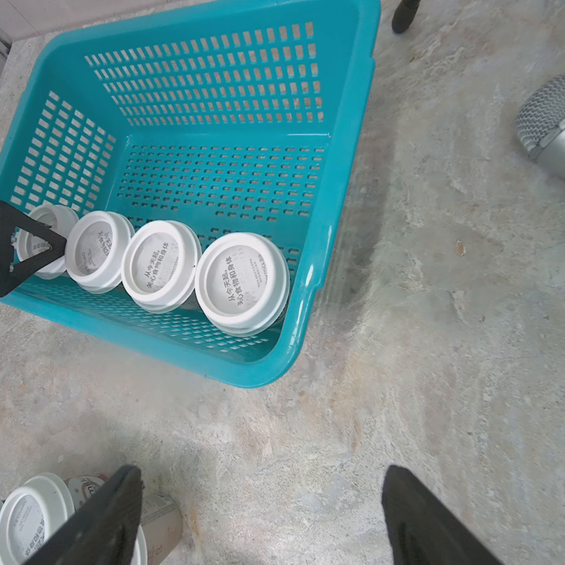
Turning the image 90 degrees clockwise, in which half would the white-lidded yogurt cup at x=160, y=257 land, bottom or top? top
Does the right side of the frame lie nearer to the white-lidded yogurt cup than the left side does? no
